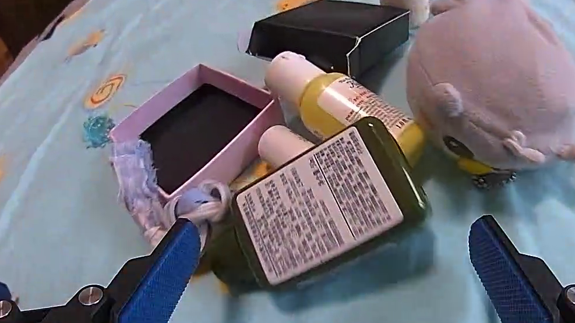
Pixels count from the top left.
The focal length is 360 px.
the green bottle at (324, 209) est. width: 3.7 cm
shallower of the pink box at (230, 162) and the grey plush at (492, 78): the grey plush
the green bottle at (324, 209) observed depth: 10.8 cm
